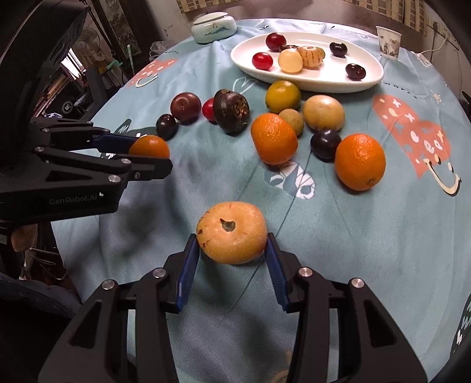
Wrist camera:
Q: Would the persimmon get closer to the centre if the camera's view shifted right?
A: No
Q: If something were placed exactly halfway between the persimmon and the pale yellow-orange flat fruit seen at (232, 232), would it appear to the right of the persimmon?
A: Yes
